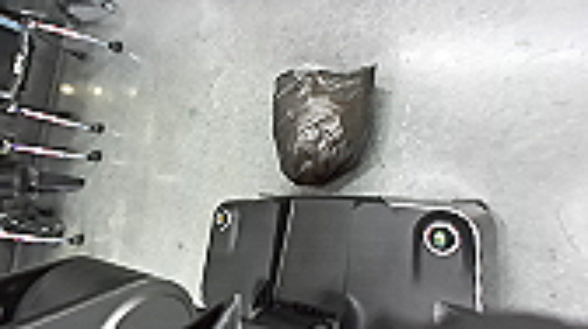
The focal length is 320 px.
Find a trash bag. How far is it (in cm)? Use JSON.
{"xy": [320, 96], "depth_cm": 83.3}
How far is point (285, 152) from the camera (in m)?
0.893
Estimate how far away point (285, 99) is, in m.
0.886
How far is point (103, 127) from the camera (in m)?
1.933
